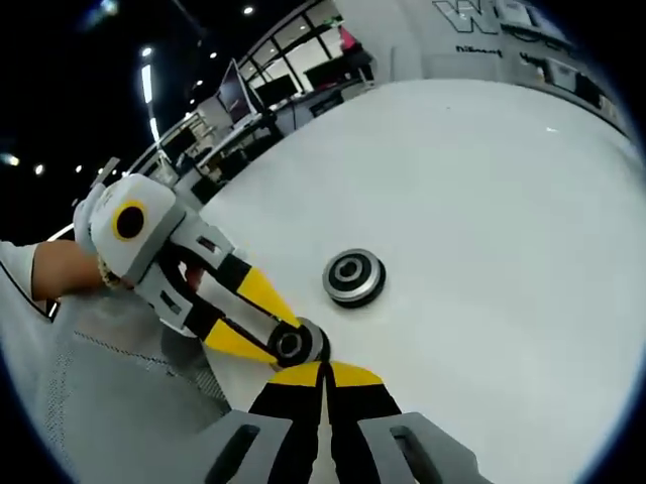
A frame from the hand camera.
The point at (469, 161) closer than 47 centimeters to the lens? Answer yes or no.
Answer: Yes
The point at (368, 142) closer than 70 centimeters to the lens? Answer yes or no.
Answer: Yes
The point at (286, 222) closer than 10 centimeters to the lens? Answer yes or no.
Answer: No
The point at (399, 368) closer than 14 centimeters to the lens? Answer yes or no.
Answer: Yes
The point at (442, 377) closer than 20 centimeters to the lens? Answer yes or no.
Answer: Yes
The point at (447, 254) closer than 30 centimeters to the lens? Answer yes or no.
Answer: Yes
